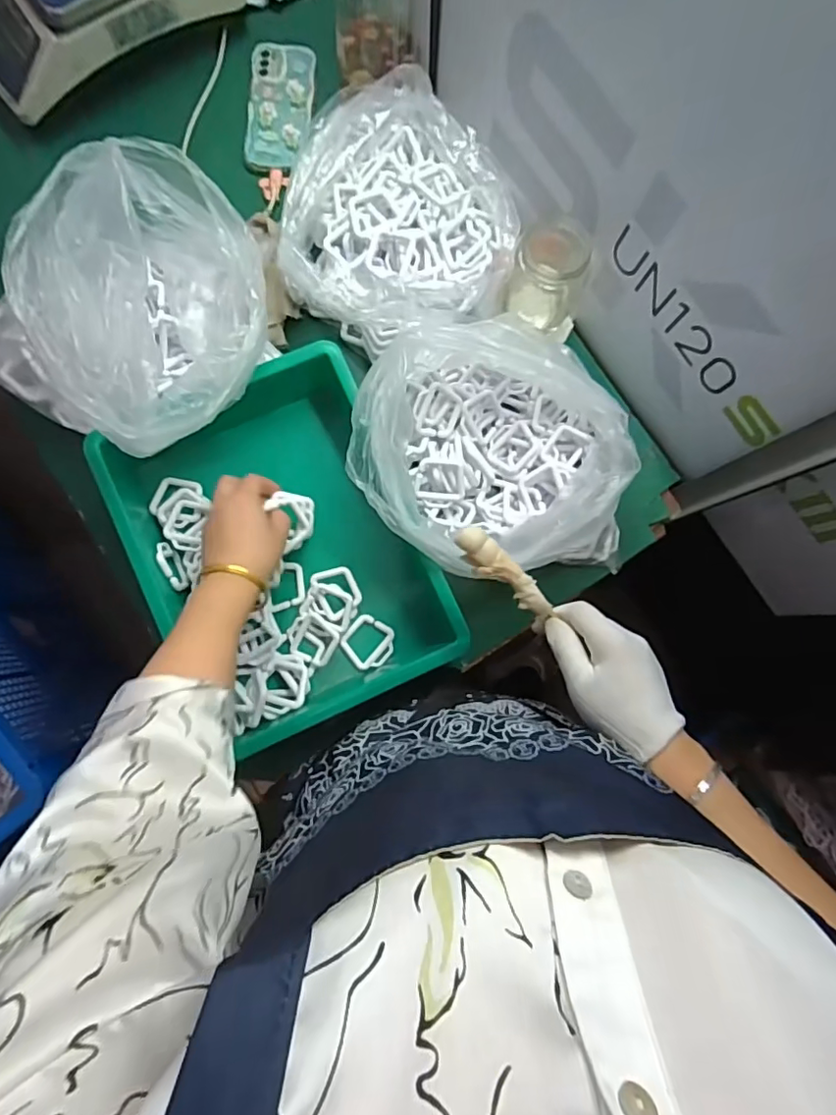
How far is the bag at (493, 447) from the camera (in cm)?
55.4
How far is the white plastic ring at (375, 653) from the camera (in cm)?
59.8
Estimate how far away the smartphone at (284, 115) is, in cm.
66.1
